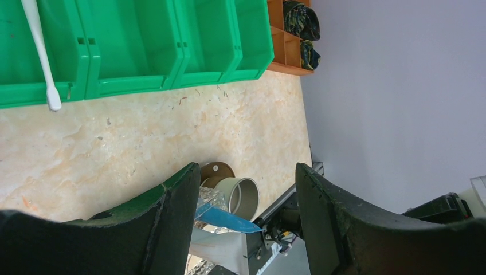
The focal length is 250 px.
Only counting the approach direction, the white toothbrush is forward of the fingertip plane by 18.4 cm.
Taken left-right from the claw, the white toothbrush is located 22.4 cm to the left.
